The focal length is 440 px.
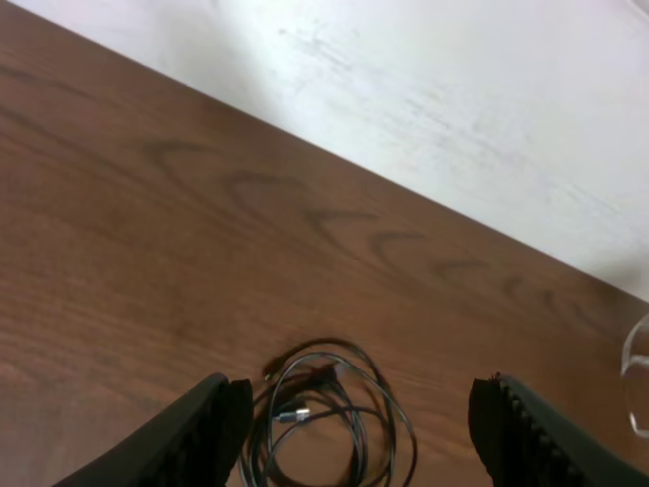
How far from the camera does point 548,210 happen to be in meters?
0.62

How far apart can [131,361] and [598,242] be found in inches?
26.80

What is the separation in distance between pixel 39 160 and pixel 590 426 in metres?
0.81

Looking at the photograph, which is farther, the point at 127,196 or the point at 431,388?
the point at 431,388

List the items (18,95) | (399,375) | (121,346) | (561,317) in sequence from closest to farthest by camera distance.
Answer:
(121,346) → (18,95) → (399,375) → (561,317)

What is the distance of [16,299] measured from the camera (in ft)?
1.32

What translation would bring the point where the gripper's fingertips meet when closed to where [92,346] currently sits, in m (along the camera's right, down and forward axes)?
(-0.215, 0.060, 0.318)

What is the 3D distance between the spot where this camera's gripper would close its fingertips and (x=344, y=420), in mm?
424

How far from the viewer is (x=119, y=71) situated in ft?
1.68

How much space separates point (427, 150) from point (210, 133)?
0.885 ft

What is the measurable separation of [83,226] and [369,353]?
13.17 inches

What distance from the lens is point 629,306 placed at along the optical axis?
797 millimetres

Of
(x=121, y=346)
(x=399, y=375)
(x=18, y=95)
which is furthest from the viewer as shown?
(x=399, y=375)

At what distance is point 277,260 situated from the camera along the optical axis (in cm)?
51.7

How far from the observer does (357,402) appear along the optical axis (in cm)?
50.1

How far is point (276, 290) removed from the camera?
1.653 feet

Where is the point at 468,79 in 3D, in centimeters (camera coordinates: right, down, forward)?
(15.1, -17.2, 44.7)

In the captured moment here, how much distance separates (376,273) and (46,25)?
0.46 meters

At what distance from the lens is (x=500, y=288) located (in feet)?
2.16

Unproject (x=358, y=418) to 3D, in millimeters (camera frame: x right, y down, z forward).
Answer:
(40, 198, 493)

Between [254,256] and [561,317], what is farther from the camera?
[561,317]

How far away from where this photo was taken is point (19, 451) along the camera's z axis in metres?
0.37

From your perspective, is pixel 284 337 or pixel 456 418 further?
pixel 456 418

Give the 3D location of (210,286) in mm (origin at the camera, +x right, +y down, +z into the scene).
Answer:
(-119, 45, 475)

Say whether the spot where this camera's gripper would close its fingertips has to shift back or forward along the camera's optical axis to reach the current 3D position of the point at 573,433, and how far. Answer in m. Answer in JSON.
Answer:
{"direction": "back", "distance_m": 0.031}

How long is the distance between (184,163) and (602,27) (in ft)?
1.44

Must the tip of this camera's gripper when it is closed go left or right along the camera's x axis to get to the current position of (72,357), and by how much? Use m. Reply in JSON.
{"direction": "left", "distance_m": 0.228}
